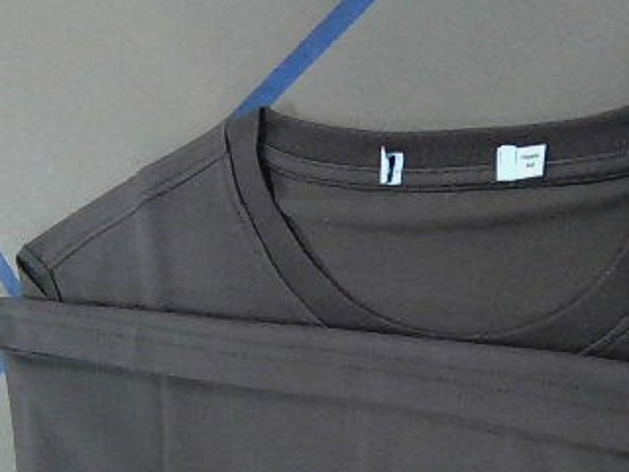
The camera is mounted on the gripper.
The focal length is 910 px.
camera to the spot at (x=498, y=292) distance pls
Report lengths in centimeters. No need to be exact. 34 cm
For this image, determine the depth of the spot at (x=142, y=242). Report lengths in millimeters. 433 mm
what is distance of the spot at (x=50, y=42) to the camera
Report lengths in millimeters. 454 mm
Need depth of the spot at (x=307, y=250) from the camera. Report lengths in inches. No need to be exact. 15 in
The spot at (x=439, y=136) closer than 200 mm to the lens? No
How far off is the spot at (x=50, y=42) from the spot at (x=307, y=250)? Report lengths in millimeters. 169 mm
